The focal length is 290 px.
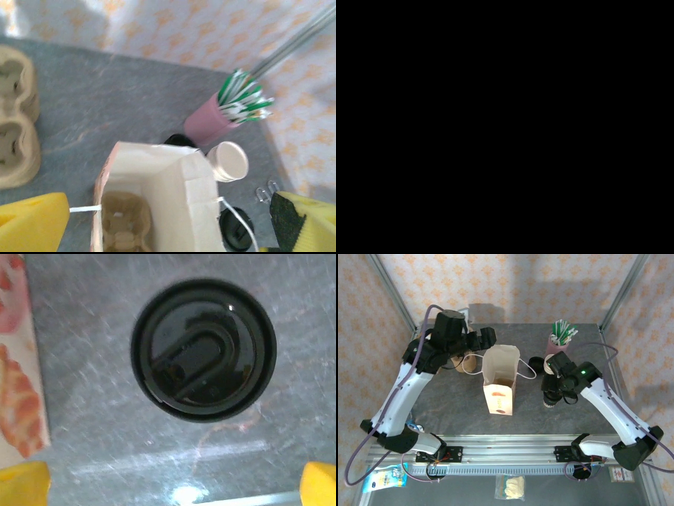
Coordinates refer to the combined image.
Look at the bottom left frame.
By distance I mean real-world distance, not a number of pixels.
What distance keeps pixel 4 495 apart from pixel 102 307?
0.243m

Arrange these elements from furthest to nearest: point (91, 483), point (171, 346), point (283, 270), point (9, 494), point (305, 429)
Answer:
point (91, 483) > point (305, 429) > point (283, 270) > point (171, 346) > point (9, 494)

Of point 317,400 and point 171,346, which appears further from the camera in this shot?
point 317,400

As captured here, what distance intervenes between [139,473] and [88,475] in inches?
2.28

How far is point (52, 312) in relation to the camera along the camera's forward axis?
300 millimetres

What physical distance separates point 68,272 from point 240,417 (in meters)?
0.227

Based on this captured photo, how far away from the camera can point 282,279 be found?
263 mm

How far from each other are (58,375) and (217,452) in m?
0.186

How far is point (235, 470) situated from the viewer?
0.300 m

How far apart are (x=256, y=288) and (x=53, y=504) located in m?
0.320

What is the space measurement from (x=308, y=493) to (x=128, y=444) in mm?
240

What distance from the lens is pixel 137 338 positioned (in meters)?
0.179

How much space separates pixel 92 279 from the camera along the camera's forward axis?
28.9 centimetres

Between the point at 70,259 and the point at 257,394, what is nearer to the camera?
the point at 257,394

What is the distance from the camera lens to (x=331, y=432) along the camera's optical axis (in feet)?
0.918

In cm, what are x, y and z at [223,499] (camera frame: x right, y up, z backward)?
(5.8, -12.5, -30.7)

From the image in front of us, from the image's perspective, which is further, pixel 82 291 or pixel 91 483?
pixel 91 483

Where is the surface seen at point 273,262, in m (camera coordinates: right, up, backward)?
(0.098, 0.109, -0.262)

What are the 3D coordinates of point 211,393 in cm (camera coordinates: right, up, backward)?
(2.5, -0.7, -16.7)

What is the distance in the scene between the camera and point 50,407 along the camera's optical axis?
0.318 metres

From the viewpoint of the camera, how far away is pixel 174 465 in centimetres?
30.8

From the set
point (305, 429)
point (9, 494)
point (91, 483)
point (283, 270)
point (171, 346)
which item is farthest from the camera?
point (91, 483)

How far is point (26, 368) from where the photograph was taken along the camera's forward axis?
0.952 feet
